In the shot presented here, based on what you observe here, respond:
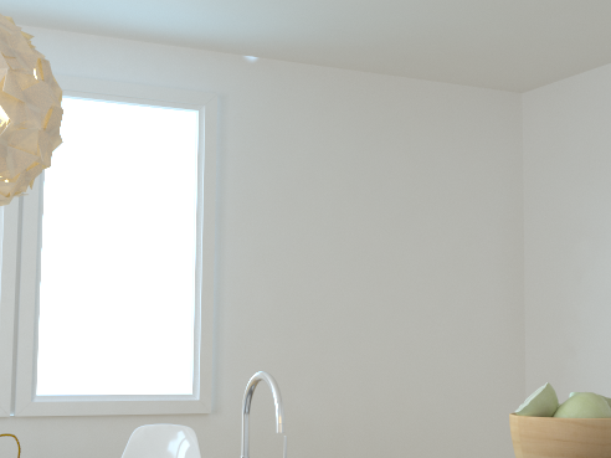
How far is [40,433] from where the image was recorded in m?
5.00

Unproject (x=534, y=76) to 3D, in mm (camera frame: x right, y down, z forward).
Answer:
(1247, -831, 5971)

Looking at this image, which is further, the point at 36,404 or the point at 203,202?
the point at 203,202

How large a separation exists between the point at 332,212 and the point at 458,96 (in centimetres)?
106

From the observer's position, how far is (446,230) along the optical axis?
19.8ft

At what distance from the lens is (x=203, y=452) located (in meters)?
5.32

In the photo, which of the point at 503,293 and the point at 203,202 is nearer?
the point at 203,202

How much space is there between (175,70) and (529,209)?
2.18 m

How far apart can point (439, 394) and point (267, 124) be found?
1719mm

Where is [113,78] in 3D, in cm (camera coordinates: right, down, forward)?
(-92, -72, 531)

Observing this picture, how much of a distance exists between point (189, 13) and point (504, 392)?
9.03 feet

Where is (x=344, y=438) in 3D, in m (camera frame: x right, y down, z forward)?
(0.20, 1.08, 5.66)

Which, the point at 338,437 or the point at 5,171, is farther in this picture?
the point at 338,437

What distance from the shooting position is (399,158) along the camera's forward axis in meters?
5.96

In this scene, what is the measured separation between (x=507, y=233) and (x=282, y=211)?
1397 mm

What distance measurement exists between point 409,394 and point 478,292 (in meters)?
0.71

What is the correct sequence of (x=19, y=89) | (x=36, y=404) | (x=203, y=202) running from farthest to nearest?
1. (x=203, y=202)
2. (x=36, y=404)
3. (x=19, y=89)

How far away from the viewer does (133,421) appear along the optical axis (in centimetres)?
519

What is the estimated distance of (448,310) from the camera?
236 inches

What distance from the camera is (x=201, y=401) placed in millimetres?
5295

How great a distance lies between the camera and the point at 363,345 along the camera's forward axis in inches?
227

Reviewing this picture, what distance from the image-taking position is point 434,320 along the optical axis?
5.95 m

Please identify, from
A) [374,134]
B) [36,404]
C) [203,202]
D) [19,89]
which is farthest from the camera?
[374,134]
